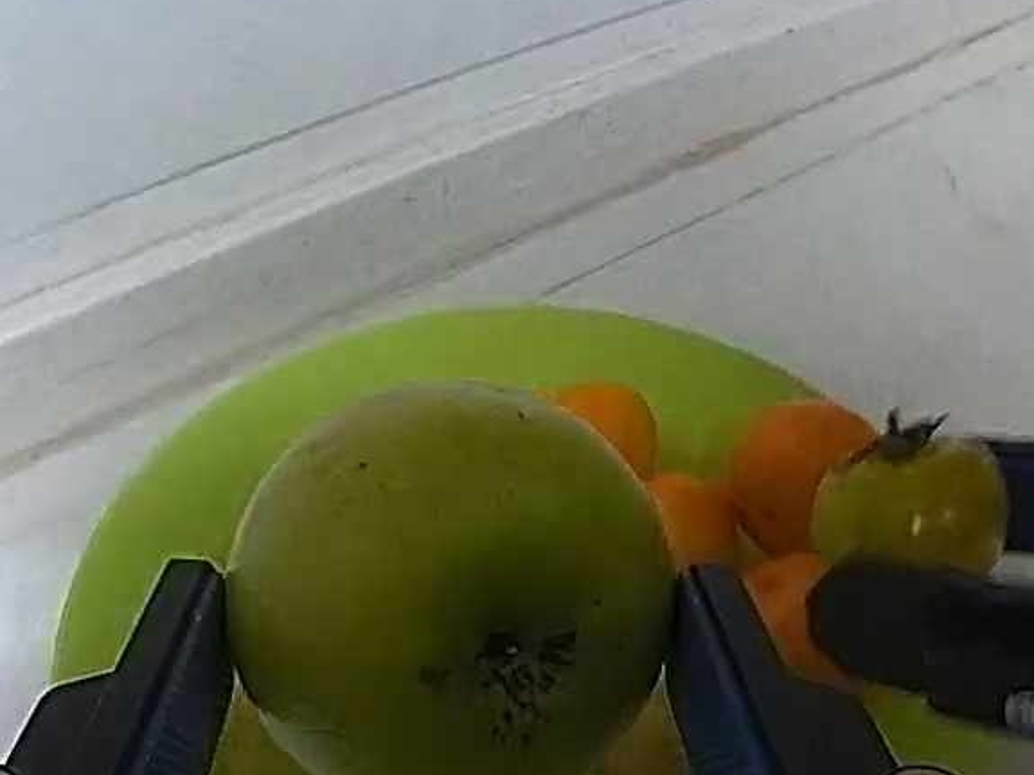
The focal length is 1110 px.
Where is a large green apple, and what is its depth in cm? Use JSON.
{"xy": [452, 594], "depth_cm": 10.1}
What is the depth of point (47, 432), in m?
0.318
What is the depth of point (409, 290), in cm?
36.9
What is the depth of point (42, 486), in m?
0.309
